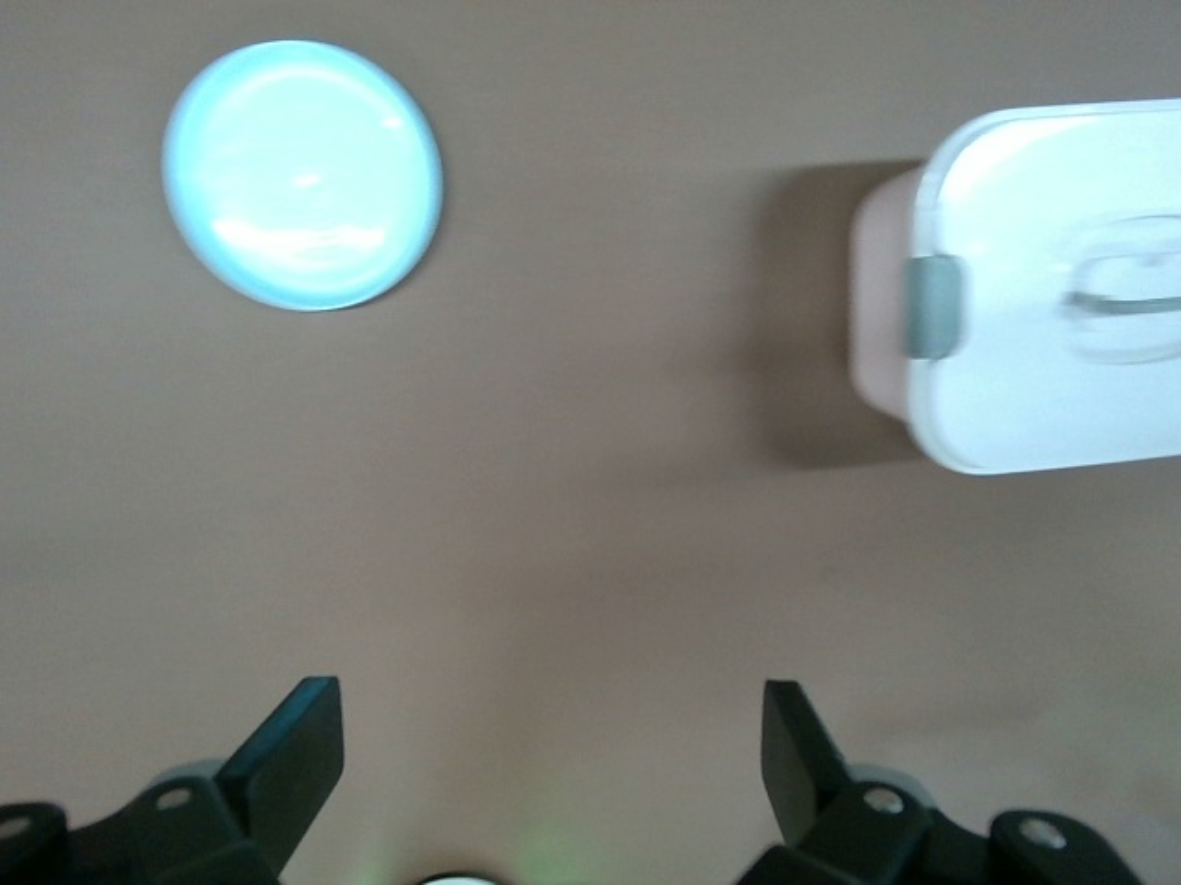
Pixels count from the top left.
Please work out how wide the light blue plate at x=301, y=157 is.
Around 19.4 centimetres across.
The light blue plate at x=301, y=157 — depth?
Looks like 52.0 centimetres.
